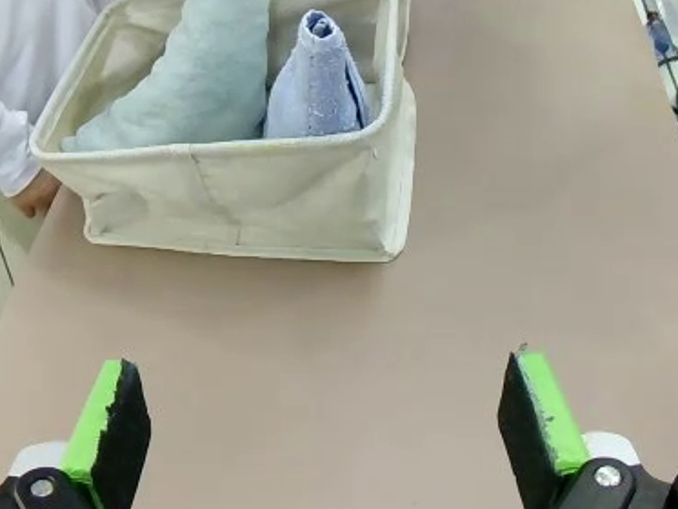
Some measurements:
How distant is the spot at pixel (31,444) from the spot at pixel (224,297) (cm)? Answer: 19.1 cm.
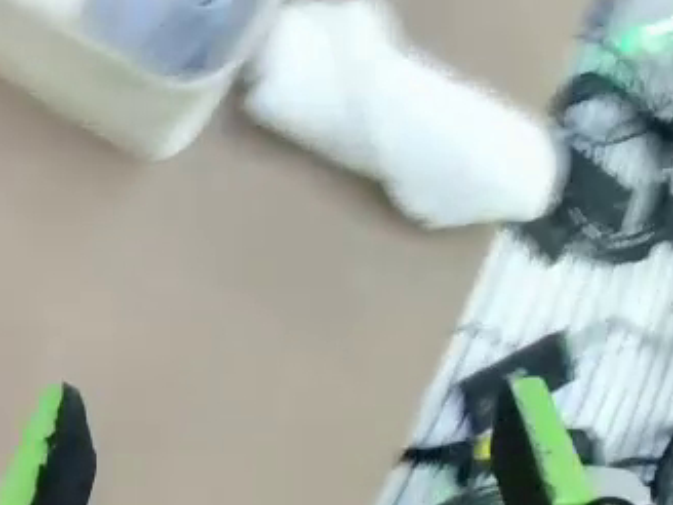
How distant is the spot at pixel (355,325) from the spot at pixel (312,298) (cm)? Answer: 4.1 cm.
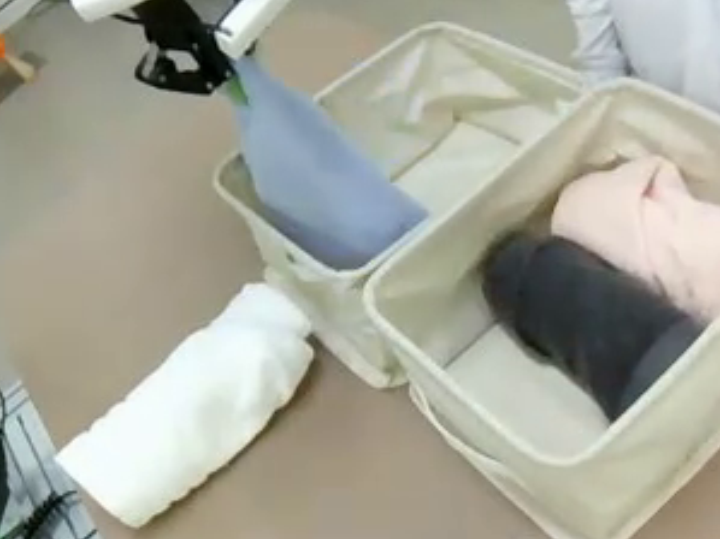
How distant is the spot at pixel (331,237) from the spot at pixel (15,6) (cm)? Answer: 401.6 cm.
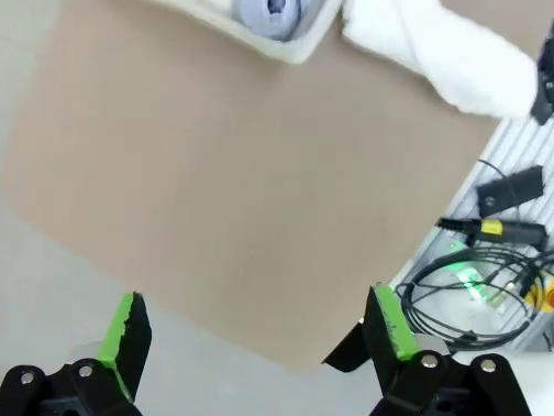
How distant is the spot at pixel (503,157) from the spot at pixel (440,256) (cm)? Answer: 21.5 cm.
